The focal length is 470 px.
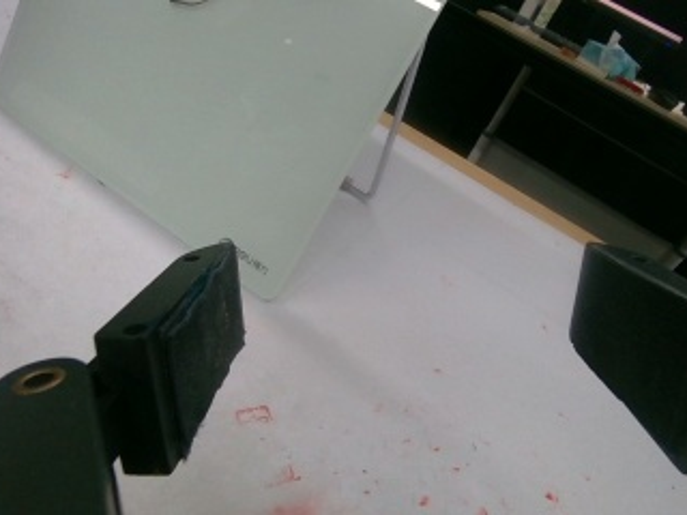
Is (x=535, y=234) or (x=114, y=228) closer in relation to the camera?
(x=114, y=228)

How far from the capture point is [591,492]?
216 mm

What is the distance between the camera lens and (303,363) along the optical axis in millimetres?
216

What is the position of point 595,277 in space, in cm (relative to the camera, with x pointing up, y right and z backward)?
(-0.4, 5.1, -9.1)

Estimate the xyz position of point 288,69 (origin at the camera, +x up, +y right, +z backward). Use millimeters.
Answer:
(87, -25, -217)

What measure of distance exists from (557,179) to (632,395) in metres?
1.676

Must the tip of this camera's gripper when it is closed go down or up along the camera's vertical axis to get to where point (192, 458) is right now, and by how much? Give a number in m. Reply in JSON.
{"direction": "down", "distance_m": 0.064}

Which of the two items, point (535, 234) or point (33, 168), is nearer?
point (33, 168)

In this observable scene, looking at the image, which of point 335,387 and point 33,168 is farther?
point 33,168

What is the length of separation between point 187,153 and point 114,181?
5.0 centimetres

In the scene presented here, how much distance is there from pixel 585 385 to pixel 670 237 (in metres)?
1.512

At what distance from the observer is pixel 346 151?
20.9 centimetres

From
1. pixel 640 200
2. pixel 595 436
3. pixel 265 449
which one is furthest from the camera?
pixel 640 200

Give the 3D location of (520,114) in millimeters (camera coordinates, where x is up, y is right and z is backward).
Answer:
(487, 604, -1553)

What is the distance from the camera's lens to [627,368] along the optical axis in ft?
0.270

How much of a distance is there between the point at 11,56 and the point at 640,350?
335 mm

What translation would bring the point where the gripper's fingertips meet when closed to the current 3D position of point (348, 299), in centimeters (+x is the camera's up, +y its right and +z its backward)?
(-1.7, -1.2, -14.9)

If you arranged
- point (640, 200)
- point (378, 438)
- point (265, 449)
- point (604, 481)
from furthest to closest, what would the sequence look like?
point (640, 200) → point (604, 481) → point (378, 438) → point (265, 449)

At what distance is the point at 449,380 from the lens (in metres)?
0.240

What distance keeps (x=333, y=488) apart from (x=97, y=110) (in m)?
0.224

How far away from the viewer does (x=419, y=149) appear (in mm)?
466

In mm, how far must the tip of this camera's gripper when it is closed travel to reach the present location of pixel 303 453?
104

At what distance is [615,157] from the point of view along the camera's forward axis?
1456 millimetres

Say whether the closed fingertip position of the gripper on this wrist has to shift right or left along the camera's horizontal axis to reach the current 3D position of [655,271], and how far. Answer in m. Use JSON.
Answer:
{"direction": "right", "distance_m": 0.041}

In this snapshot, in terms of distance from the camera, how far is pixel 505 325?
29.4cm

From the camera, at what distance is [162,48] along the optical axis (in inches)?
9.40

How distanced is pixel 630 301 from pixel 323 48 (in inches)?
6.91
